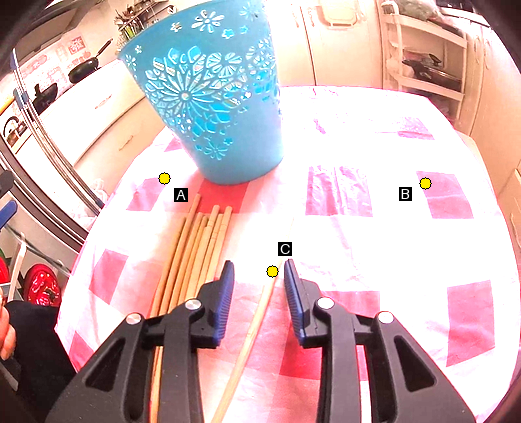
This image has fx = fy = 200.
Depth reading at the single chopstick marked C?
Roughly 5.2 inches.
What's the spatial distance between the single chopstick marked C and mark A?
Roughly 7.4 inches.
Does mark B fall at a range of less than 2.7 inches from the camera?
No.
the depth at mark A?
Roughly 9.2 inches.
